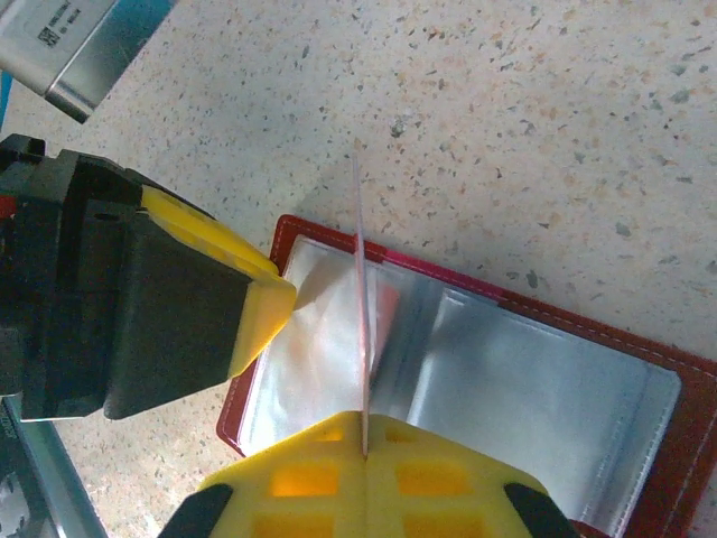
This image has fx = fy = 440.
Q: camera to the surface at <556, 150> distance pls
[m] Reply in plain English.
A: Estimated at 0.126 m.
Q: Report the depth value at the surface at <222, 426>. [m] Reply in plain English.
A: Roughly 0.200 m.
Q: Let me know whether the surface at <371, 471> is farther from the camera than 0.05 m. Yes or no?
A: yes
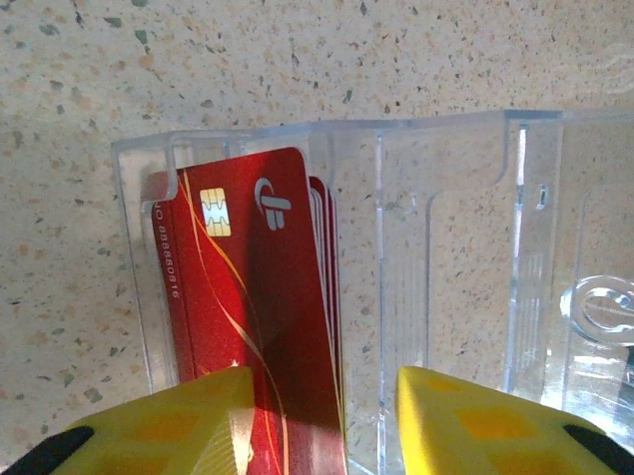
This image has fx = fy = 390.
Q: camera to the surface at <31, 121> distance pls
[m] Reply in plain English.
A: Estimated at 0.091 m.
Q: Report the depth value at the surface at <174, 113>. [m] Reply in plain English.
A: Roughly 0.109 m.
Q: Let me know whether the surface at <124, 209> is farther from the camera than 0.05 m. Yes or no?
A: yes
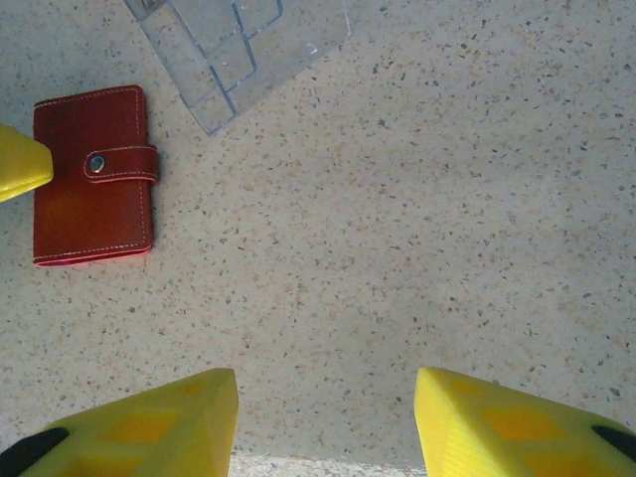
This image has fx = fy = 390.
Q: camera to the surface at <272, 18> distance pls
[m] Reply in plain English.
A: Estimated at 0.234 m.
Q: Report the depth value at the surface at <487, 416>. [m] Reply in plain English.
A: Roughly 0.069 m.
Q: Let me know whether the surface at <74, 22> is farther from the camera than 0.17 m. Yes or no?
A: yes
